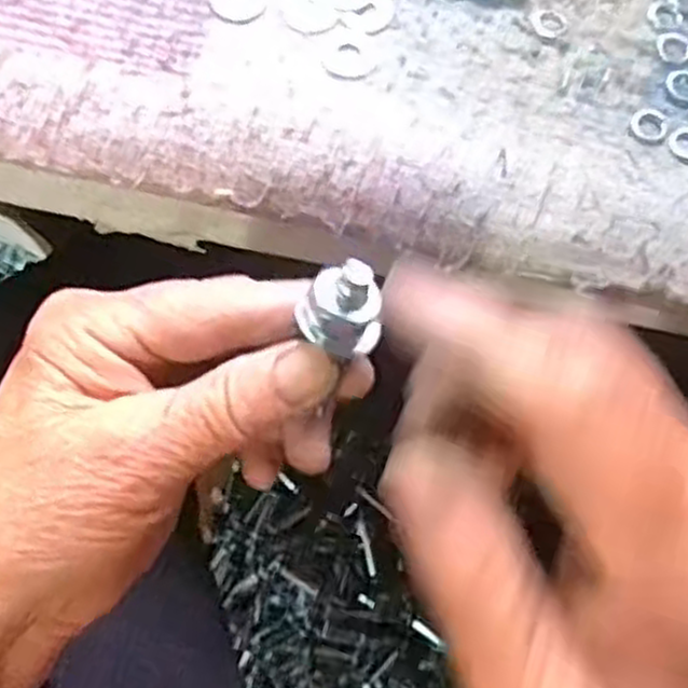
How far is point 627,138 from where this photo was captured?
1.055 feet

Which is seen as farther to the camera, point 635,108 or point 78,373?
point 635,108

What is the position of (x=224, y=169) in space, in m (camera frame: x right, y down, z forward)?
(-0.043, -0.064, 0.299)

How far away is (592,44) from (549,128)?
4.5 centimetres

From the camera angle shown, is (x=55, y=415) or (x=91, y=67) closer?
(x=55, y=415)

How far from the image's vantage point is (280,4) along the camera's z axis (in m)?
0.325

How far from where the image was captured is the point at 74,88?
297 millimetres

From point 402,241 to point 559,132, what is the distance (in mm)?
76

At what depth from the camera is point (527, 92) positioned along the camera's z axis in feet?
1.063

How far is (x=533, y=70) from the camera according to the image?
12.87 inches

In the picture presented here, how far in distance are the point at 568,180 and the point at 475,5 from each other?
0.282 ft

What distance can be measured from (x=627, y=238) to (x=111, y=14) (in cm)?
21.4

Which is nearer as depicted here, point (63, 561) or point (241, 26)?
point (63, 561)

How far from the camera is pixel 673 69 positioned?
13.07 inches

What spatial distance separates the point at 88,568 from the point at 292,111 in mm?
176

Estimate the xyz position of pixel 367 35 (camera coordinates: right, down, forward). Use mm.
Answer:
(9, -122, 323)

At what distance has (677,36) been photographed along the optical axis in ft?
1.103

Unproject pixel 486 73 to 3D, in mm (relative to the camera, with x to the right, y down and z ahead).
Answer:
(56, -107, 325)

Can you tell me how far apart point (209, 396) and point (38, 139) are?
0.492 ft

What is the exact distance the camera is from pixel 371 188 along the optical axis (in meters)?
0.301

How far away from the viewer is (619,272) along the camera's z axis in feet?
0.996
